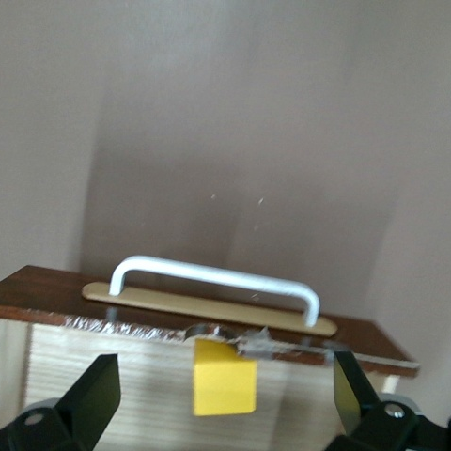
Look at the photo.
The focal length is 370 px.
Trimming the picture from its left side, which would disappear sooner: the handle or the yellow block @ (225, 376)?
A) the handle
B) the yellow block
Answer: A) the handle
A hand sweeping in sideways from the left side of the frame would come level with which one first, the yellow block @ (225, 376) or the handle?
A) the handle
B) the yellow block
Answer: A) the handle
